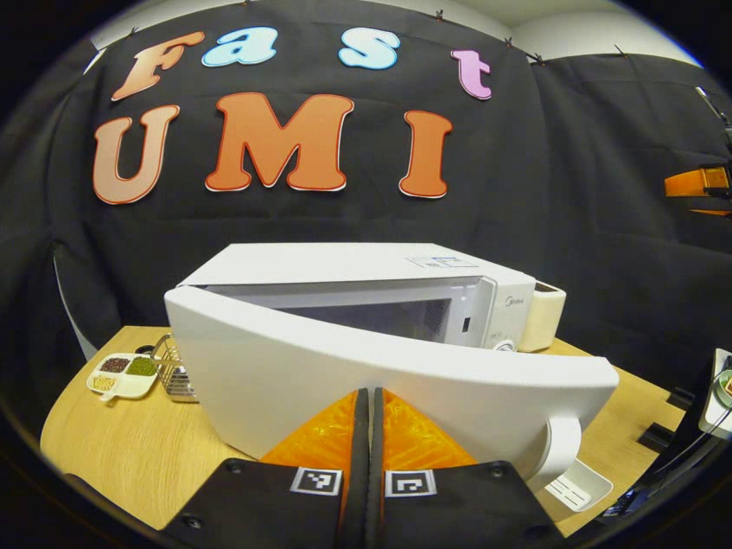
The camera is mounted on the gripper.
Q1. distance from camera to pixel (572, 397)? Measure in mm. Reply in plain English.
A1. I'd estimate 107 millimeters.

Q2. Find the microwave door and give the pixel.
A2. (374, 381)

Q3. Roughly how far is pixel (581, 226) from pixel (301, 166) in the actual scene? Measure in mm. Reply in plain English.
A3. Just about 986 millimeters.

